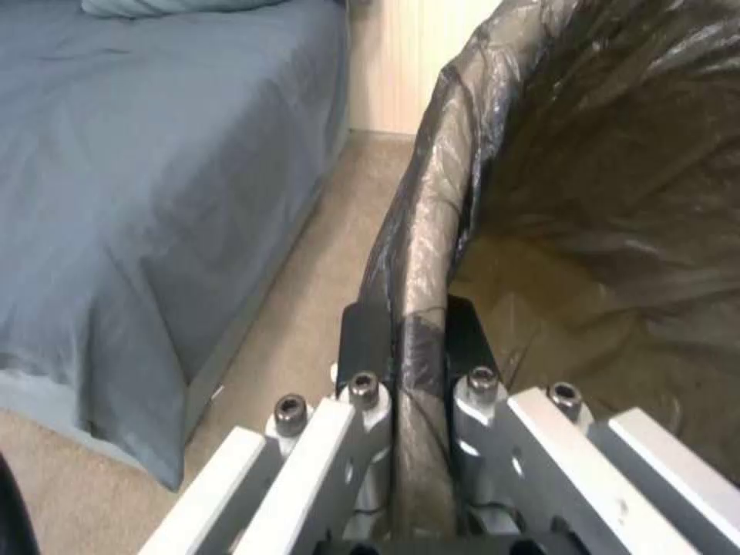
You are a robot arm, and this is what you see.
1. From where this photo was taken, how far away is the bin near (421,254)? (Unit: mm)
112 millimetres or so.
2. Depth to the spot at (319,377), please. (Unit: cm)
Its depth is about 61.3 centimetres.
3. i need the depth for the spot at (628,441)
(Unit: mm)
Close to 78 millimetres.
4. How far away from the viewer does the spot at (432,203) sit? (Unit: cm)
Around 11.6 centimetres.
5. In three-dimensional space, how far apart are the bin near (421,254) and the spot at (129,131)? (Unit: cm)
Just about 50.4 centimetres.
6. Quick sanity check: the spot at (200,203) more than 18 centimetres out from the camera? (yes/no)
Yes.
